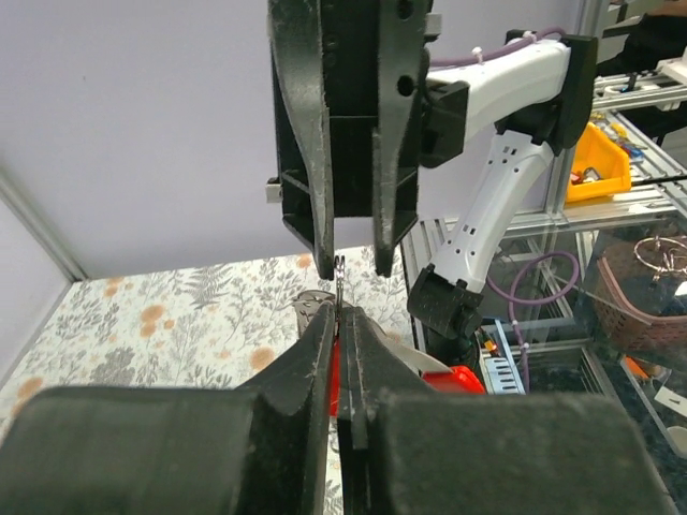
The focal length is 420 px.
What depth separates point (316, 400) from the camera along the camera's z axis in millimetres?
70

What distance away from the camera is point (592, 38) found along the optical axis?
16.06 inches

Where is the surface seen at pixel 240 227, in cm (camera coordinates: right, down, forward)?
(-21.7, -7.3, 86.4)

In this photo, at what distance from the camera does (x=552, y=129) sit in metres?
0.46

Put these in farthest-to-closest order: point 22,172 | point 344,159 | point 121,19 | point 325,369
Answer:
point 22,172 > point 121,19 > point 344,159 > point 325,369

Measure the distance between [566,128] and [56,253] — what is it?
38.13 inches

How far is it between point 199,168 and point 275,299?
0.928ft

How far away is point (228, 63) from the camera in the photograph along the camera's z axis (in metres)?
0.65

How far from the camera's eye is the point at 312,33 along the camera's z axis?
168mm

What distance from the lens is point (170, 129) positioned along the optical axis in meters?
0.72

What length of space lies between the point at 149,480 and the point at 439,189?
2.720 feet

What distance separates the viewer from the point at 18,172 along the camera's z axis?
772mm

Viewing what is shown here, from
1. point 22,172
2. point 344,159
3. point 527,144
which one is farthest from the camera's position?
point 22,172

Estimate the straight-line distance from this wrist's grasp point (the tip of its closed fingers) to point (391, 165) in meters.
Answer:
0.06

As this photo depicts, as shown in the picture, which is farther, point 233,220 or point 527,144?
point 233,220

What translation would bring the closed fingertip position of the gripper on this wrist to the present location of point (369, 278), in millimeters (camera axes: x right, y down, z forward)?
(47, 9, 607)

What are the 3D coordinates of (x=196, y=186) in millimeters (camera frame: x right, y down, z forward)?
(-286, -148, 798)

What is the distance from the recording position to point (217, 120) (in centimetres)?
71.4

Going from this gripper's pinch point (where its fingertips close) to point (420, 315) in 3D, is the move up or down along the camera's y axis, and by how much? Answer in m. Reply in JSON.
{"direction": "down", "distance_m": 0.049}

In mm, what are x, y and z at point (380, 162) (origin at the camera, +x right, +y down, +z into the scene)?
(13, -37, 154)

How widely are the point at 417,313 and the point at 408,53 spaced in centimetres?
40.2

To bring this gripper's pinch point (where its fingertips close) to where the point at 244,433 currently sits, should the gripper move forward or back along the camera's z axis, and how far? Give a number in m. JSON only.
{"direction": "back", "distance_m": 0.116}

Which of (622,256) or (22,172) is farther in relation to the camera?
(22,172)

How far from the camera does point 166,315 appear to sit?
0.77 metres

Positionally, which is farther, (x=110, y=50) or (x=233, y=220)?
(x=233, y=220)

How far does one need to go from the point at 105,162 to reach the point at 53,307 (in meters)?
0.33

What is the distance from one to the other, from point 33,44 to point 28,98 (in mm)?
94
